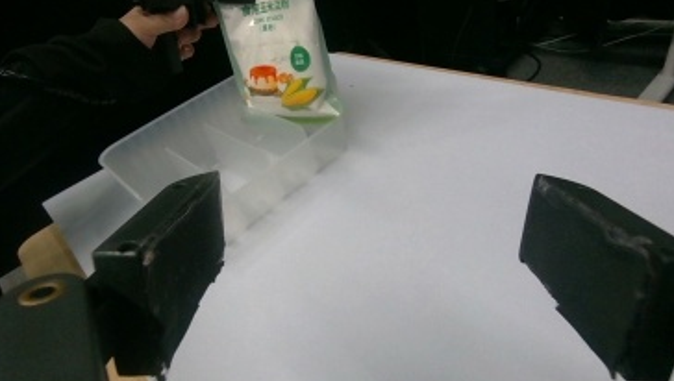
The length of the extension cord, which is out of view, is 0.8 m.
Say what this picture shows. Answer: A packet with food pictures on it is held at a translucent plastic container on a white surface, with two dark gripper jaws in the foreground.
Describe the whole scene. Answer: Two dark gripper jaws frame a mostly empty white tabletop. Towards the upper left, a packet with pictures of a dessert and corn is at a translucent divided container, and a hand holding something black is nearby. The background beyond the table is dark.
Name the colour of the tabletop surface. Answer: White
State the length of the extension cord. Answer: 0.8 m
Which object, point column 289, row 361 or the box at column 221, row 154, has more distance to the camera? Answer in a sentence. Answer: The box at column 221, row 154 lies farther out.
